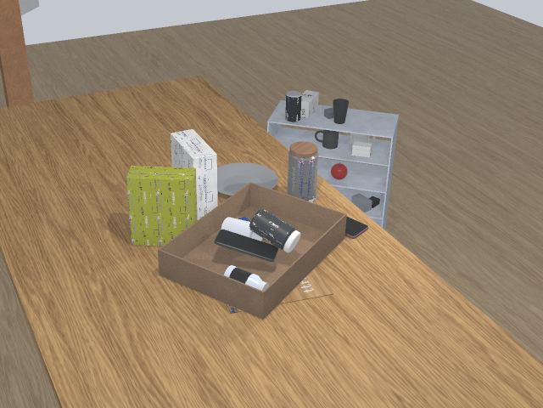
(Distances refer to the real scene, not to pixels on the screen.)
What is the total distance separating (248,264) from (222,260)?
0.217 ft

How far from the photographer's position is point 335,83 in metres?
5.40

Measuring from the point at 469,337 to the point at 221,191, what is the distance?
2.709 feet

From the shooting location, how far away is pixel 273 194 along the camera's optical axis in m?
2.03

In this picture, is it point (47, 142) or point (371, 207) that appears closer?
point (47, 142)

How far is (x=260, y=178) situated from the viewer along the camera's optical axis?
2228 millimetres

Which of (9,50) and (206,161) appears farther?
(9,50)

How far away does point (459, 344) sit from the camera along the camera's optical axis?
63.89 inches

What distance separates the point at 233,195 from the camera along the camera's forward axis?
78.82 inches

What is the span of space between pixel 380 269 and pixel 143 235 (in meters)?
0.60

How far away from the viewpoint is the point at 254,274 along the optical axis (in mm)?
1740

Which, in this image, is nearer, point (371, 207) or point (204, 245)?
point (204, 245)

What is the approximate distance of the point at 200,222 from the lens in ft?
6.22

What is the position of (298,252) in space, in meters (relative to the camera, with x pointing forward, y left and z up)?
(1.902, -0.068, -0.125)

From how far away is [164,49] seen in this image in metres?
5.95

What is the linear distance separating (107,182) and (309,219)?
0.63 m

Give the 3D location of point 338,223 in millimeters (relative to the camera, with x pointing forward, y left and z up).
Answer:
(1906, -172, -51)
